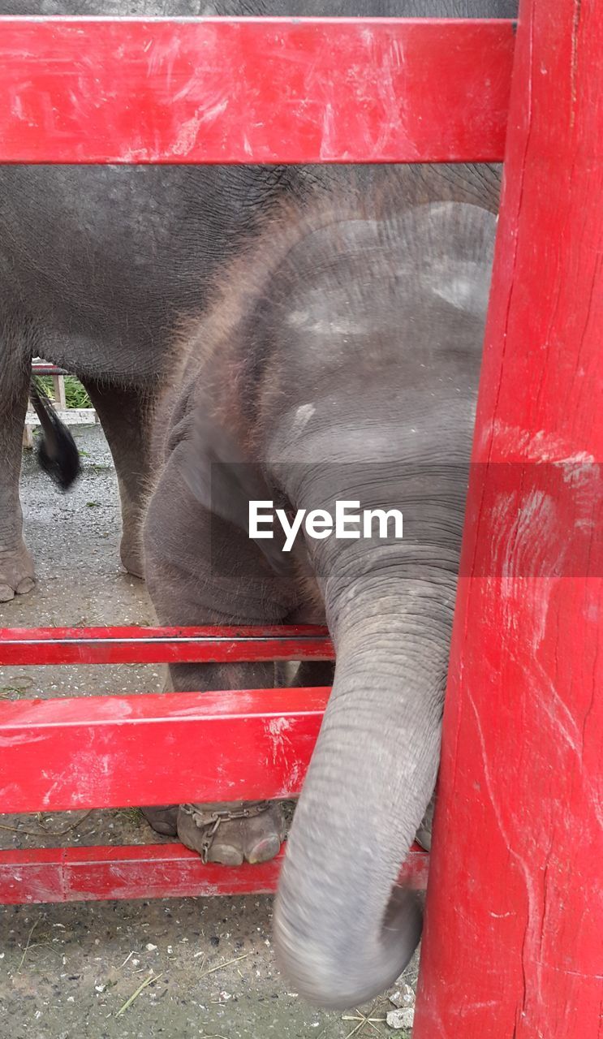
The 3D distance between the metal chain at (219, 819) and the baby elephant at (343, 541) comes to 0.81 m.
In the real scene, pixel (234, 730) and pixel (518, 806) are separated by 0.36 m, point to point.
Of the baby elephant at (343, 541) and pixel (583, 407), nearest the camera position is pixel (583, 407).
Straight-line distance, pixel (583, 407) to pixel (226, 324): 0.76 m.
